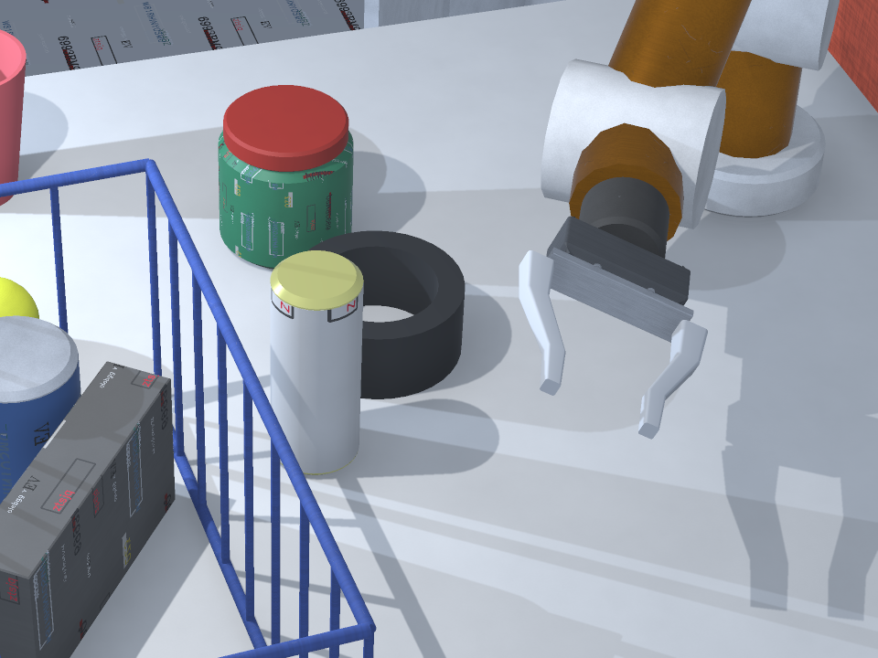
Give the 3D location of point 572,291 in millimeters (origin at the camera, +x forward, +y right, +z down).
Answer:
(1421, 76, -21)

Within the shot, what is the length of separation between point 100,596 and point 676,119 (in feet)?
1.443

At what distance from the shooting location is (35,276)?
1.631 metres

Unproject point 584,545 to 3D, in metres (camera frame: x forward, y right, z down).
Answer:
(1.458, 0.085, 0.125)

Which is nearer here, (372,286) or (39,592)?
(39,592)

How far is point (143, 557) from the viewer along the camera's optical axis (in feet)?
4.710

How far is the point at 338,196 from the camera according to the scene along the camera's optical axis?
1624 mm

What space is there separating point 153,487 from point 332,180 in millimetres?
274

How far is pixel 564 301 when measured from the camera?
1634mm

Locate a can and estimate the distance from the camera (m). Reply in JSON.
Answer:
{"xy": [317, 357], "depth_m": 1.432}

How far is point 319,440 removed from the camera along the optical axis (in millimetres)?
1473

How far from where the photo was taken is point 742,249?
1.685 meters

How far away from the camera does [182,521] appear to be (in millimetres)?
1460

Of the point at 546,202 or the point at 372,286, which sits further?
the point at 546,202

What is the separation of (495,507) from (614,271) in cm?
16.4

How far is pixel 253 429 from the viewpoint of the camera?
5.003ft

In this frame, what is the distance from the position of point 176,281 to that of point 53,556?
18.2cm

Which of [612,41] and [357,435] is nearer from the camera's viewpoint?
[357,435]
